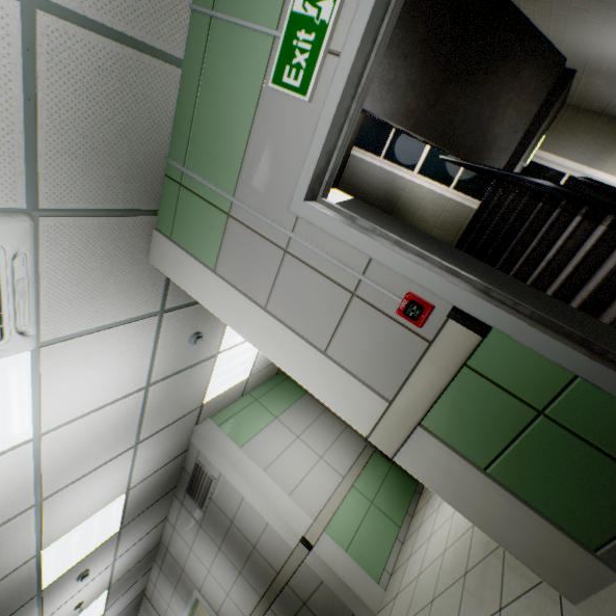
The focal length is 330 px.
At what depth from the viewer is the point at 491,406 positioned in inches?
61.7

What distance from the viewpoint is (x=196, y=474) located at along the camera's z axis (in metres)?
5.42

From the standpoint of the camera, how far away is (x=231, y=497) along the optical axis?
505cm

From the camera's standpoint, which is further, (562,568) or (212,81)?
(212,81)

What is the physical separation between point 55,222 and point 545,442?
2.87 meters

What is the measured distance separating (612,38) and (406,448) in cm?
470

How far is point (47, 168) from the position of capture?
6.01 ft

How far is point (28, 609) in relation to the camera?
4.24 m

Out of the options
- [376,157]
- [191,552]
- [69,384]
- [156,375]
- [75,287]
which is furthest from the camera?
[376,157]

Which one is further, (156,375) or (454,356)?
(156,375)

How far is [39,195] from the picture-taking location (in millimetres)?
1877

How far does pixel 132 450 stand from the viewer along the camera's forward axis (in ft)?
13.5

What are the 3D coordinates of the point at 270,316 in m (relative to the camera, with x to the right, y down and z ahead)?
(-0.24, 0.05, 2.14)

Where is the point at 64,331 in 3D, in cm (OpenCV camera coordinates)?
(-181, 17, 248)

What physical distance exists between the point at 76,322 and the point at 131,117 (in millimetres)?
1520

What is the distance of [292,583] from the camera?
4731mm

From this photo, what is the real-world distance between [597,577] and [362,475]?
172 inches

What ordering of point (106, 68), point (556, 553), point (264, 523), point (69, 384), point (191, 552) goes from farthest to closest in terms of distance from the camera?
point (191, 552) > point (264, 523) > point (69, 384) > point (106, 68) > point (556, 553)

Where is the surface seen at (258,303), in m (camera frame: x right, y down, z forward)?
(-0.33, -0.03, 2.20)

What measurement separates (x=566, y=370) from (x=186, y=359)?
3.60 meters

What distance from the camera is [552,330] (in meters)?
1.43

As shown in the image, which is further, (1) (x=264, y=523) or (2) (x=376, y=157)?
(2) (x=376, y=157)

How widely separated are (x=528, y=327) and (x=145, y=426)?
13.6ft
